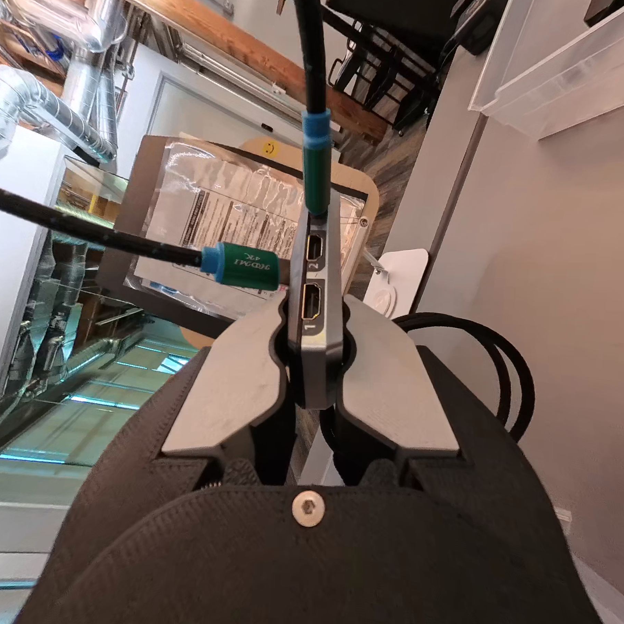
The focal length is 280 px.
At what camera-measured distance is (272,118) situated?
12.214 ft

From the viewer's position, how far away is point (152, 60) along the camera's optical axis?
10.753 ft

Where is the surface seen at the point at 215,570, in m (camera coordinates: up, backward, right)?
(-0.040, -0.043, -0.015)

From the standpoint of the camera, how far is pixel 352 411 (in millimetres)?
71

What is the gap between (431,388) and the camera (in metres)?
0.077

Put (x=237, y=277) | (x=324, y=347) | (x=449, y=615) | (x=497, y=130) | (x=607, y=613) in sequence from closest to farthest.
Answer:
(x=449, y=615) → (x=324, y=347) → (x=237, y=277) → (x=607, y=613) → (x=497, y=130)

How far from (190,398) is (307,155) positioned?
3.45 inches

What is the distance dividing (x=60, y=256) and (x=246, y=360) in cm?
474.0

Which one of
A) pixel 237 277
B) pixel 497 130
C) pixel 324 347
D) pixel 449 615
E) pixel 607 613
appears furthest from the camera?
pixel 497 130

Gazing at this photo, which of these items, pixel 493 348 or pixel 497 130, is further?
pixel 497 130

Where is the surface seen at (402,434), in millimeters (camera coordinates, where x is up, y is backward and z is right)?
(-29, -65, 22)

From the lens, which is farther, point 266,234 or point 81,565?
point 266,234

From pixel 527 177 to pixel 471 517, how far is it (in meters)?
0.423

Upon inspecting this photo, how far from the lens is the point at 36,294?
289.4 centimetres

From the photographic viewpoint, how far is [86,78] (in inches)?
101.67

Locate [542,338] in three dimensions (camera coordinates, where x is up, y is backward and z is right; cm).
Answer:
(-2.7, -26.6, 22.5)

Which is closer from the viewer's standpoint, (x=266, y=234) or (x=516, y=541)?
(x=516, y=541)

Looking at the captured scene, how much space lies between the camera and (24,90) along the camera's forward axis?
6.368ft

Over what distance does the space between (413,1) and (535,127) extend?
2.245 ft

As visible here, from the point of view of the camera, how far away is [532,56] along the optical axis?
0.325 m

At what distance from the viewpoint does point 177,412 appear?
2.83 inches

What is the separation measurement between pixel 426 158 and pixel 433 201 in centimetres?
13.4

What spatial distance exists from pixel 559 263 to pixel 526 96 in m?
0.175
